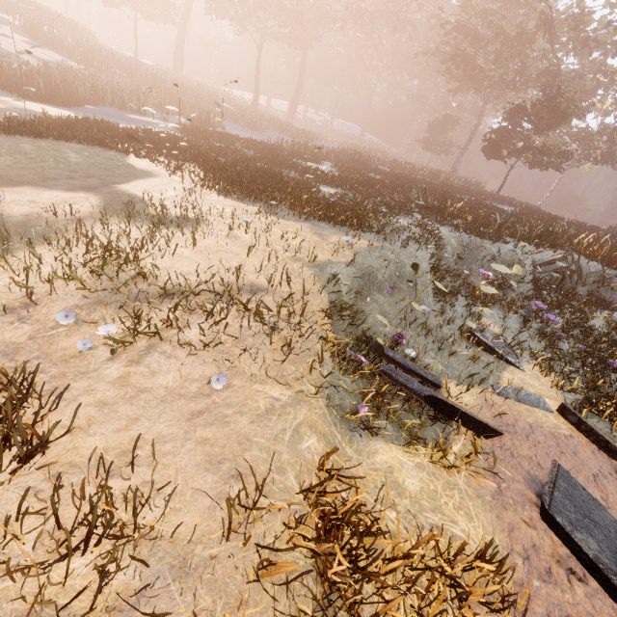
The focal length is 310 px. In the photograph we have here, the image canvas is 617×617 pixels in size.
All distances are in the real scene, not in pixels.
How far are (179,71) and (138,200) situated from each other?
5321 centimetres

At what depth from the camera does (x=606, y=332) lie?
30.7ft

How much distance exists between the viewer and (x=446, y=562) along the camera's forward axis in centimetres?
284

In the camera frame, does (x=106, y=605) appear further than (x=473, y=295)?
No

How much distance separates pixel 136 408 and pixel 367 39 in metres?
64.1

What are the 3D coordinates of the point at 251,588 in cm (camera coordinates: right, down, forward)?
(-44, 216, 238)

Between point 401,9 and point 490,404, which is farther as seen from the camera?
point 401,9

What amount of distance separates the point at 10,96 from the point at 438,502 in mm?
22085

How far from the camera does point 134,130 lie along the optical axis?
13258 millimetres

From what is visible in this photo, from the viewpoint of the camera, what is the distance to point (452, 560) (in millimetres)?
3088

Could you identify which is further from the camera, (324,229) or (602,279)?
(602,279)

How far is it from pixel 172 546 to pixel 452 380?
4.98 meters

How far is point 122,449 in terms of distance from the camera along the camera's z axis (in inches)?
121

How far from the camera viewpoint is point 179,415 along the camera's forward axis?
140 inches

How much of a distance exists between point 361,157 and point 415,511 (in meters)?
32.8

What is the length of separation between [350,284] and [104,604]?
17.8ft

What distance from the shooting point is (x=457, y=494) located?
376 cm

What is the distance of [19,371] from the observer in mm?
3656

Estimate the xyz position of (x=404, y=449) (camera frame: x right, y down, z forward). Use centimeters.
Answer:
(126, 185, 404)

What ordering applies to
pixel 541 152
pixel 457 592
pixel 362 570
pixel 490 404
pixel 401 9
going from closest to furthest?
pixel 362 570 → pixel 457 592 → pixel 490 404 → pixel 541 152 → pixel 401 9

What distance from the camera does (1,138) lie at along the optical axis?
8547 mm

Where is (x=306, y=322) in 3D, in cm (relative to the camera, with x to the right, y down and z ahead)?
(-4, 22, 485)

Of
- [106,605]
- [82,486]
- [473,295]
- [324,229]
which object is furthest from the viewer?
[473,295]
